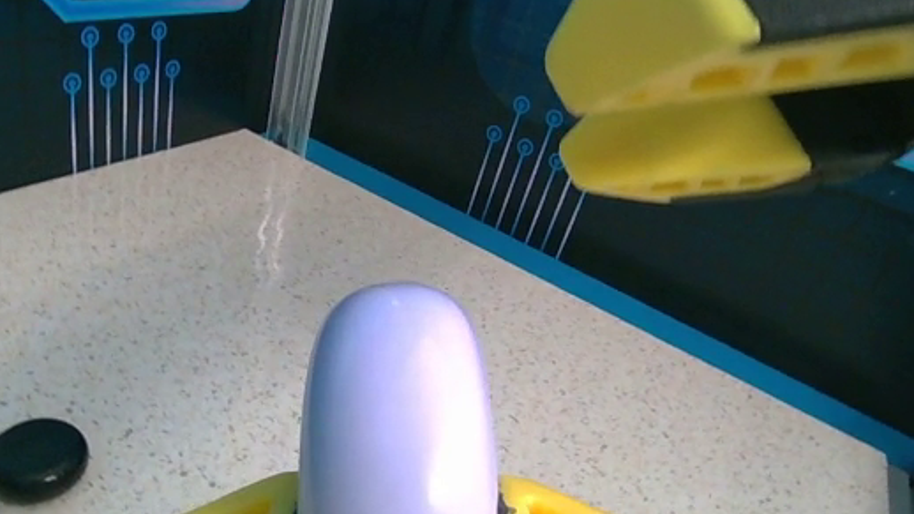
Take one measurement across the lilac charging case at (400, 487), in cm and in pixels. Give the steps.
True size ~ 1.9 cm
Endpoints: (299, 487), (498, 487)
Size in the image = 498 - 299 = 199 px
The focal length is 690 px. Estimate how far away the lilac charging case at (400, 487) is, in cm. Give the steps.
Distance = focal length * true size / size in the image = 690 * 1.9 / 199 = 6.6 cm
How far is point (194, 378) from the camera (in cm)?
44.9
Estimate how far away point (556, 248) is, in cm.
72.5
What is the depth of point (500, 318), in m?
0.59
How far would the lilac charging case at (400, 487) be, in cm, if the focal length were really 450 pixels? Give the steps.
Distance = focal length * true size / size in the image = 450 * 1.9 / 199 = 4.3 cm
